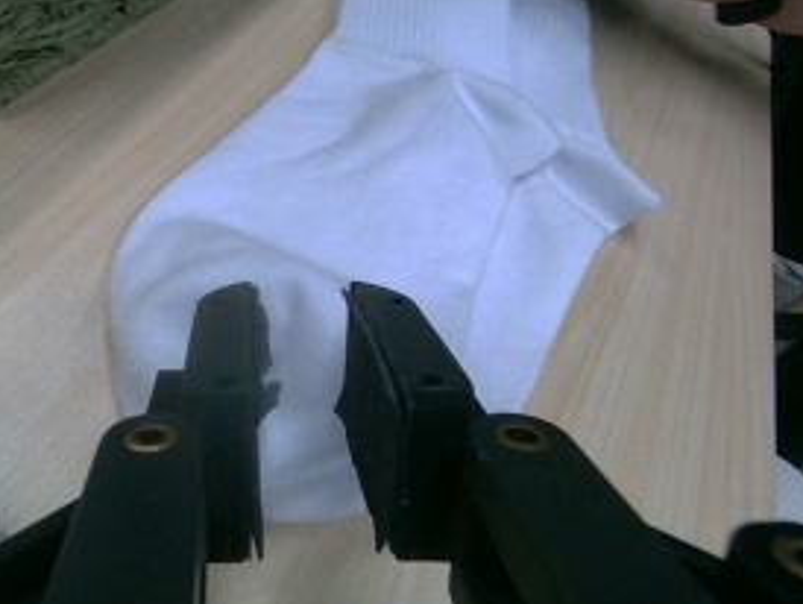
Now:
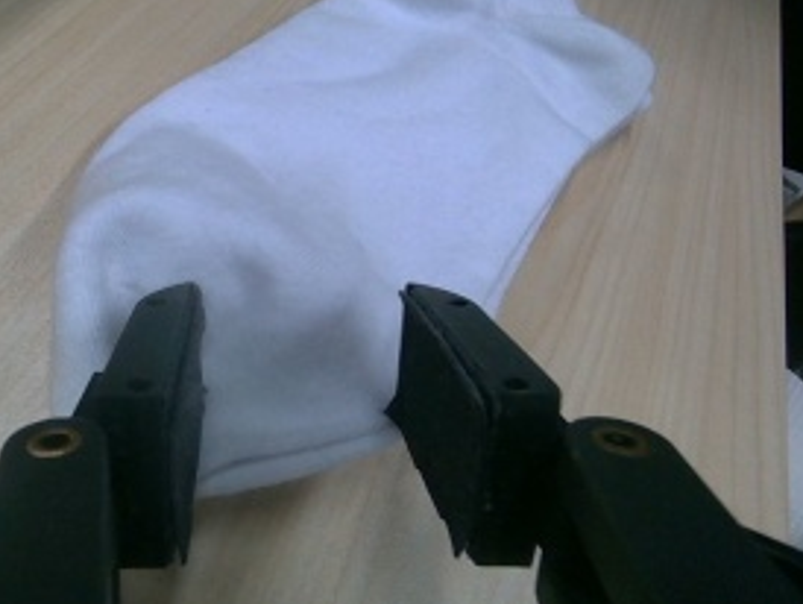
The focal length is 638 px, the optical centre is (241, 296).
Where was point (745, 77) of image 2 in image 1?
[739, 195]
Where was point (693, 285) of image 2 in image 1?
[690, 387]
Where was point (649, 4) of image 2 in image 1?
[651, 125]
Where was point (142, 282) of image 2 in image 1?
moved
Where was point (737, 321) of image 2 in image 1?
[730, 422]
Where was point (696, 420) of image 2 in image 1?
[691, 513]
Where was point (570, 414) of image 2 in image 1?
hidden
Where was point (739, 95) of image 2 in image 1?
[734, 211]
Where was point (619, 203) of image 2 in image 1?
[623, 309]
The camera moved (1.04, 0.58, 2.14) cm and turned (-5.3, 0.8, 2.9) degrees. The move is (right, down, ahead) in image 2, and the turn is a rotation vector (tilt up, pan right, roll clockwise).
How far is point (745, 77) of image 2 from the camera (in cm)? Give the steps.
Same point in image 1: (739, 195)
Lens distortion: small
Without the rotation = (739, 195) rotated by (5.3, -0.8, -2.9) degrees = (728, 110)
Disparity in y = 110 - 77 = 33 px
Pixels from centre = 110 - 296 = -186 px
Depth = (focal length * move down - pixels from centre * move ahead) / disparity = (638 * 0.58 - (-186) * 2.14) / 33 = (370.04 - (-398.04)) / 33 = 768.08 / 33 = 23.3 cm
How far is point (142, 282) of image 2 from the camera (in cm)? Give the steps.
Same point in image 1: it moved, so can't triangulate
Depth by eye ~ 10.1 cm
